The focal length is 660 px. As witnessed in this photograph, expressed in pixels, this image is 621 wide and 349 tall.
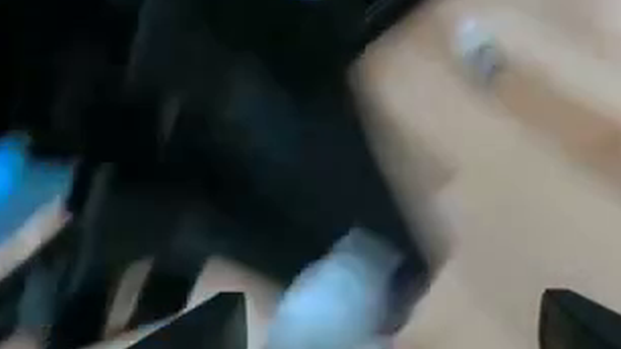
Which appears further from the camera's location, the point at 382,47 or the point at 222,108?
the point at 382,47

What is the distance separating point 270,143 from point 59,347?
9.6cm

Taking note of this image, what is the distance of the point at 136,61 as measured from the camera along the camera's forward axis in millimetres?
142

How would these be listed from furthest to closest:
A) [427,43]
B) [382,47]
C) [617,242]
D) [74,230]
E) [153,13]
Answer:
[382,47], [427,43], [617,242], [74,230], [153,13]

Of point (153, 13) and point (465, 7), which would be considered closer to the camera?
point (153, 13)

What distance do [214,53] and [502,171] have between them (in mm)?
316

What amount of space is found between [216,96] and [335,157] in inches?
1.17

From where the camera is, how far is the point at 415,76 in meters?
0.551

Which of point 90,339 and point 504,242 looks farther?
point 504,242

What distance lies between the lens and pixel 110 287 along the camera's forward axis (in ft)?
0.615

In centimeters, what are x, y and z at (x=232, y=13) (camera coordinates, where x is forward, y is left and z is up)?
(14.4, 1.7, 3.5)

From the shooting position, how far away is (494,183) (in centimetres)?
41.6

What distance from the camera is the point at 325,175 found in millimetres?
135

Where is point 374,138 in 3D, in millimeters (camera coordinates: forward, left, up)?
(151, -15, 8)

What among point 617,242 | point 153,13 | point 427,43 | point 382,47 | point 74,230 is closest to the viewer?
point 153,13

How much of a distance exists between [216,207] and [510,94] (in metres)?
0.354

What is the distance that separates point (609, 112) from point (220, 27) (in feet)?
1.087

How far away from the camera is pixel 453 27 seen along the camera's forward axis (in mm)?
566

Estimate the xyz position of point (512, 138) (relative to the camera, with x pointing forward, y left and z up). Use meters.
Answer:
(0.434, -0.135, 0.023)

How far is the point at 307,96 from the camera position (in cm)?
15.0

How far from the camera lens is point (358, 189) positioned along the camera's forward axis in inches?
5.29

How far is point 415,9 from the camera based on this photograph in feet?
2.040

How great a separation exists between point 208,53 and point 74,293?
82 mm
